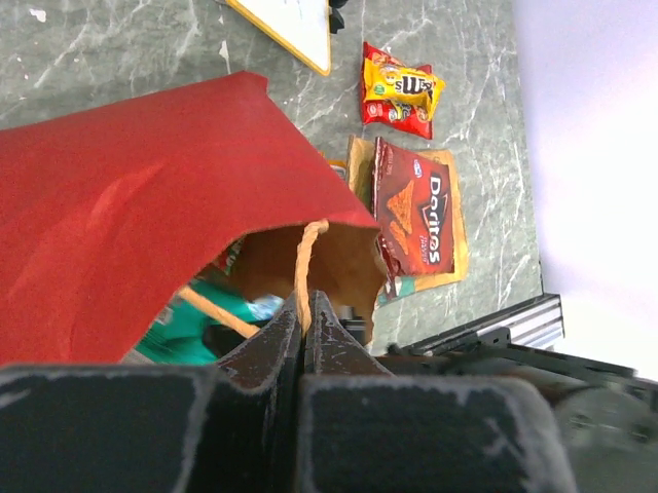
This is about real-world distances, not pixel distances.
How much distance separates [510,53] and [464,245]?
1.344 ft

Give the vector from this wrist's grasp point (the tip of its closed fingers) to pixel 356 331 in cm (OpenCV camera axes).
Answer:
(1.4, 2.7, 7.7)

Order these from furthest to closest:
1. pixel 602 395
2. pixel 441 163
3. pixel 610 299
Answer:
pixel 610 299
pixel 441 163
pixel 602 395

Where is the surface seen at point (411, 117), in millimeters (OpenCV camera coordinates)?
(122, -193, 586)

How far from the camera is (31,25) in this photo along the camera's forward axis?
1.219 feet

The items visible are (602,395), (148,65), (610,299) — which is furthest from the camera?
(610,299)

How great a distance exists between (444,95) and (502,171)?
190 mm

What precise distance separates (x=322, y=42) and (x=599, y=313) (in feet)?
2.354

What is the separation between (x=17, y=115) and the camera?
0.364 metres

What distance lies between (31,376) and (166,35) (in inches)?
19.40

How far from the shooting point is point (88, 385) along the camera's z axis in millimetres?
34

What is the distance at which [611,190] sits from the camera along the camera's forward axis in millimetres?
726

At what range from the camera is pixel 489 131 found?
0.733 metres

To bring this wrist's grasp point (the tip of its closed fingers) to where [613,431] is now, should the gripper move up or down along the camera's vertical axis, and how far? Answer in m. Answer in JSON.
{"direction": "down", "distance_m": 0.058}

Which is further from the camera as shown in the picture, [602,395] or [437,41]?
[437,41]

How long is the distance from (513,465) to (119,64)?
490 millimetres

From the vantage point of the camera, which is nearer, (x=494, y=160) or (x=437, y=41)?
(x=437, y=41)

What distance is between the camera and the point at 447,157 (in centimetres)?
66.7

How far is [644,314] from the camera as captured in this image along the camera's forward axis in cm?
71.4

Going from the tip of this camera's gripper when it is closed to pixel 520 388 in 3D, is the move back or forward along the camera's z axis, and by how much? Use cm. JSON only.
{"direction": "back", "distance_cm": 11.5}

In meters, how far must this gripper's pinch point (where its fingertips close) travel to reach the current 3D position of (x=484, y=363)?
0.136

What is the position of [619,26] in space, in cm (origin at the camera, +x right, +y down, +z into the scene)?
(49.7, -38.1, 68.0)

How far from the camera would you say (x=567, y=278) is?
2.694ft

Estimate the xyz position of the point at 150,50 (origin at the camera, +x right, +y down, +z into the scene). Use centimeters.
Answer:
(-19.0, -21.3, 42.6)

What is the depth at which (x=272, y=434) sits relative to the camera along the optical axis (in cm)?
5.7

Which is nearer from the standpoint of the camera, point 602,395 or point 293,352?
point 293,352

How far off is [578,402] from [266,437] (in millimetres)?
170
